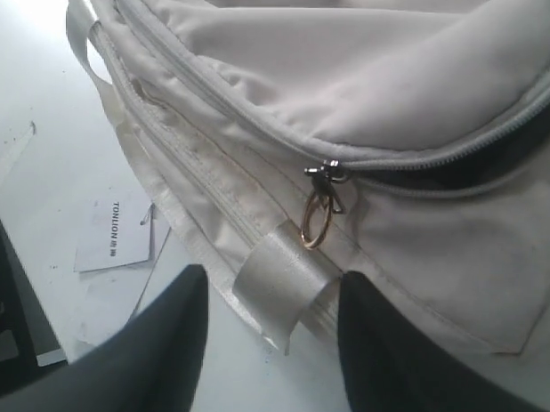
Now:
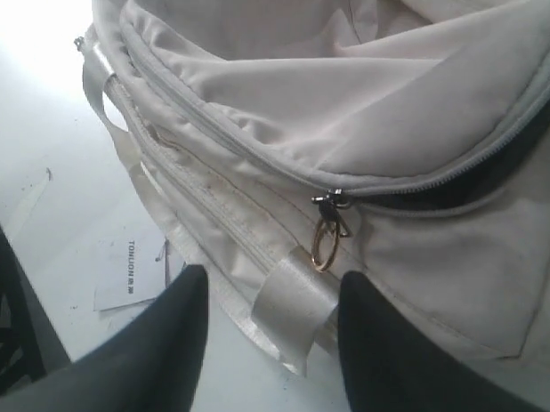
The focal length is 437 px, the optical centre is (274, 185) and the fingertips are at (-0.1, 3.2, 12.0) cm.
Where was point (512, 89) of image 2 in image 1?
[542, 54]
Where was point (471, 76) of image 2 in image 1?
[496, 37]
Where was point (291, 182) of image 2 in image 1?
[283, 150]
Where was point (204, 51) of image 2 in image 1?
out of view
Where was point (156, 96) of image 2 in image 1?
[140, 46]
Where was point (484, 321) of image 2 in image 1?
[484, 315]
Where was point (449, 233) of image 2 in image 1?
[455, 216]
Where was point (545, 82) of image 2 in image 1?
out of view
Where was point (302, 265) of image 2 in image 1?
[290, 240]
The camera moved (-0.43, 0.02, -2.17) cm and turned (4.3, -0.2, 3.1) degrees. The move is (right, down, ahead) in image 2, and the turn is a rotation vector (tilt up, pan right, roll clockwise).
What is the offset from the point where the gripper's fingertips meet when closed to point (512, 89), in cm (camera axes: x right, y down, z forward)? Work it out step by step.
In image 1: (542, 54)
Lens distortion: small
Without the rotation = (542, 54) rotated by (-4.3, 0.2, -3.1) degrees = (532, 75)
Parallax in x = 532 − 512 = 20 px
Pixels from centre = 532 − 274 = 258 px
Depth = (focal length × move right − pixels from centre × move ahead) / parallax = (437 × (-0.43) − 258 × (-2.17)) / 20 = (-187.91 − (-559.86)) / 20 = 371.95 / 20 = 18.6 cm
Right of the camera ≈ 10.0 cm
Down from the camera ≈ -4.0 cm
Offset = (right, down, depth) − fingertips = (10.0, -4.0, 18.6) − (-0.1, 3.2, 12.0) = (10.1, -7.2, 6.6) cm
Would closing now pinch that exact spot? no
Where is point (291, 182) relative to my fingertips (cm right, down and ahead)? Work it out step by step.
In image 1: (283, 150)
Lens distortion: small
Without the rotation = (283, 150) rotated by (-4.3, 0.2, -3.1) degrees = (283, 182)
Parallax in x = 283 − 291 = -8 px, too small to triangulate
Depth by eye ≈ 22.7 cm
Right of the camera = (x − centre x) × depth / focal length = (291 − 274) × 22.7 / 437 = 0.9 cm
Down from the camera = (y − centre y) × depth / focal length = (182 − 185) × 22.7 / 437 = -0.2 cm
Offset = (right, down, depth) − fingertips = (0.9, -0.2, 22.7) − (-0.1, 3.2, 12.0) = (1.0, -3.4, 10.7) cm
Would closing now pinch that exact spot? no
